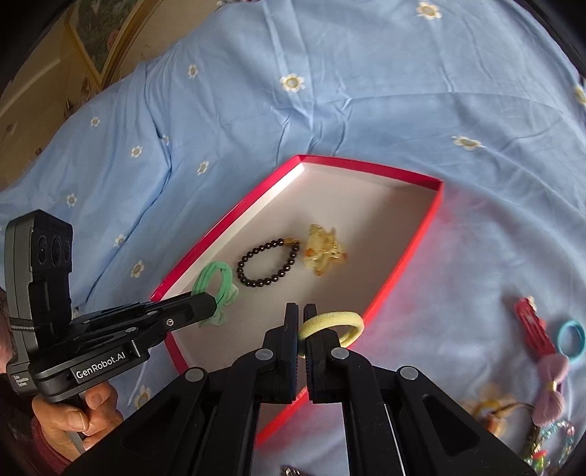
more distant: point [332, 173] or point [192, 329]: Point [332, 173]
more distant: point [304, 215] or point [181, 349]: Point [304, 215]
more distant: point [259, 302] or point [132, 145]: Point [132, 145]
